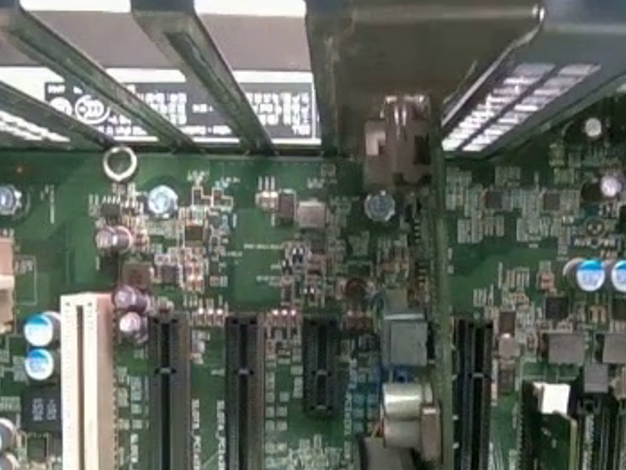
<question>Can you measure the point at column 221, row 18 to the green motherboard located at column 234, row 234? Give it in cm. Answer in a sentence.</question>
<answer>The distance separating the point at column 221, row 18 and the green motherboard located at column 234, row 234 is roughly 11 centimeters.</answer>
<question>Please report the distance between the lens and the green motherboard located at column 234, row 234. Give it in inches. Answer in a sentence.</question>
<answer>The green motherboard located at column 234, row 234 lies at roughly 8 inches from the camera.</answer>
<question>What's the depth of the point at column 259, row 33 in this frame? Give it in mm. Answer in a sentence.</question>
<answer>The z-distance from the camera to the point at column 259, row 33 is 95 millimeters.</answer>
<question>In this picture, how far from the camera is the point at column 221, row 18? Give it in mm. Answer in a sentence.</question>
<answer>The point at column 221, row 18 sits 90 millimeters from the camera.</answer>
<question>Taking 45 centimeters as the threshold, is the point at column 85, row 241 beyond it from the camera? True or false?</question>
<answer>false</answer>
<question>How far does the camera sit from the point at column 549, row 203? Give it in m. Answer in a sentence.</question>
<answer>Along the camera's viewing axis, the point at column 549, row 203 is 0.19 meters out.</answer>
